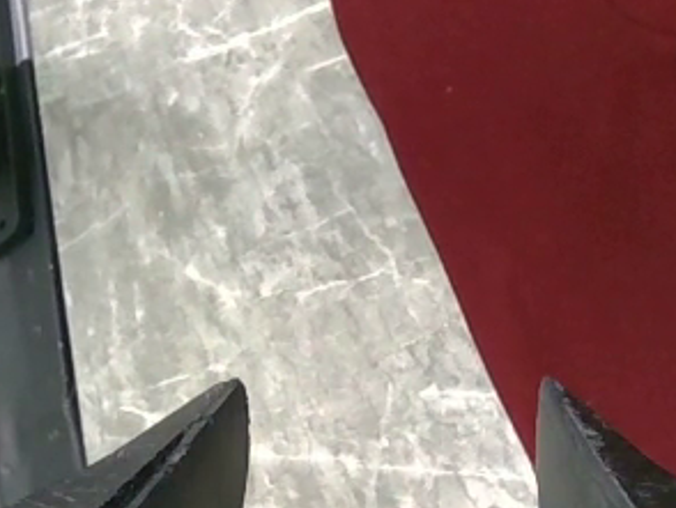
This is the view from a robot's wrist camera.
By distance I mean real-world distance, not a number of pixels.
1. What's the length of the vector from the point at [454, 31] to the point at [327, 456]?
Roughly 177 millimetres
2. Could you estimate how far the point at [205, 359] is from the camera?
Roughly 420 millimetres
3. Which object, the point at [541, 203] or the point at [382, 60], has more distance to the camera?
The point at [382, 60]
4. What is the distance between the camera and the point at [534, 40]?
Roughly 335 millimetres
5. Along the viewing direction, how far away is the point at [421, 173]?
Roughly 358 millimetres
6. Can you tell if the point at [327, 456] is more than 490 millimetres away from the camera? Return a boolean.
False
